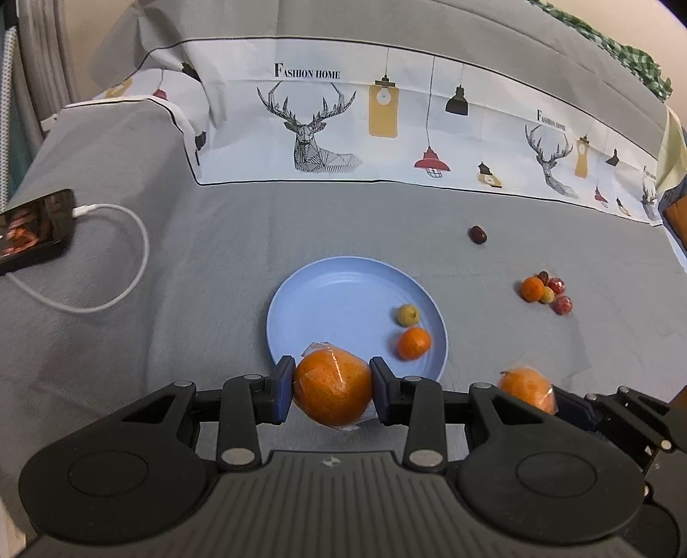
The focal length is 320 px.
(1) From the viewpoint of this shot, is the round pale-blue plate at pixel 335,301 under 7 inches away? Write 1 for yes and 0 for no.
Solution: 0
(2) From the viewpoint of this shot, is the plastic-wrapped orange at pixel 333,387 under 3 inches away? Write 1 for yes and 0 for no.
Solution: 0
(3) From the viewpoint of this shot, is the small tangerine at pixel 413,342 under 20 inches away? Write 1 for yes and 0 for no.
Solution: 1
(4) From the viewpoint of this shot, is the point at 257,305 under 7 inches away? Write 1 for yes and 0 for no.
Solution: 0
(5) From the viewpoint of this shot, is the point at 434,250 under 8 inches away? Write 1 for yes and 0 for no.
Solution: 0
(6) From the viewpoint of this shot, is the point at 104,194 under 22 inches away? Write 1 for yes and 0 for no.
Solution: 1
